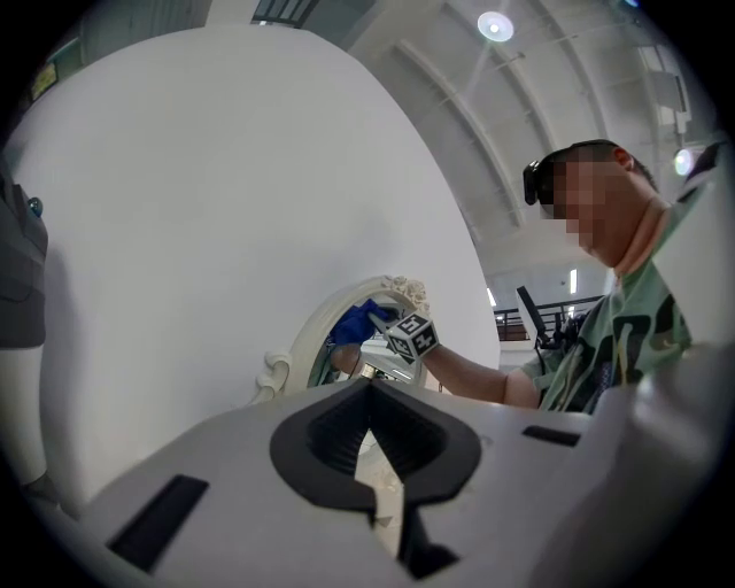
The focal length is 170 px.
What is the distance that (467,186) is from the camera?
159.52 inches

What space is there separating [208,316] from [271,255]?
19.5 cm

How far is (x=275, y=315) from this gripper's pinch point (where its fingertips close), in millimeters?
336

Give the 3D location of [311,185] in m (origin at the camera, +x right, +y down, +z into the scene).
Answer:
(-0.171, -0.338, 0.472)

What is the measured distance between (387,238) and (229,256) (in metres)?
0.525

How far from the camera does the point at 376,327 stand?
44.8cm

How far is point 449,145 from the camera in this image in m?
3.379

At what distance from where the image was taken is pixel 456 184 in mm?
4128

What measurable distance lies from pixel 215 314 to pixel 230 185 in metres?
0.320

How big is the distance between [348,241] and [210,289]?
1.285ft

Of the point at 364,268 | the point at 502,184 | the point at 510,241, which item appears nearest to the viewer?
the point at 364,268

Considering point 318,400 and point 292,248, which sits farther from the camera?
point 292,248

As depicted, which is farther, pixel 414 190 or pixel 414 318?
pixel 414 190

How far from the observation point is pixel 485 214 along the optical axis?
4.447 m

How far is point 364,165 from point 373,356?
0.762m

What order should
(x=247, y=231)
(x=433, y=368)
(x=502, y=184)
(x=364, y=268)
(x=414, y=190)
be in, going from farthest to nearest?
(x=502, y=184), (x=414, y=190), (x=364, y=268), (x=433, y=368), (x=247, y=231)

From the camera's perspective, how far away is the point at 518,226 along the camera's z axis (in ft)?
13.760

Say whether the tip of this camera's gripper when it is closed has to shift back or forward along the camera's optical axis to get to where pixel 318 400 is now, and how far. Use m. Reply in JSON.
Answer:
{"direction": "back", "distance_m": 0.031}

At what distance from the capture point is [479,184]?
3.857 meters

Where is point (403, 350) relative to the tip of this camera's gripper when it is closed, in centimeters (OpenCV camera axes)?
(6.9, 6.6, 24.3)

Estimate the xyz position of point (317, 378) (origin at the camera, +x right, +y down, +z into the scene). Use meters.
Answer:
(-0.124, 0.210, 0.400)

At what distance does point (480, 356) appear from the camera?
1154mm

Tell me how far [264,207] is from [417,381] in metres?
0.778

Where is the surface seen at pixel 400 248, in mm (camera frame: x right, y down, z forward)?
(135, -189, 691)

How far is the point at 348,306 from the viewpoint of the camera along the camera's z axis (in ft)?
1.492

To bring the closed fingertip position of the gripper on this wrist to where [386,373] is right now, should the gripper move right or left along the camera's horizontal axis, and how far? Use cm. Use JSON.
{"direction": "right", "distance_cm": 5.8}
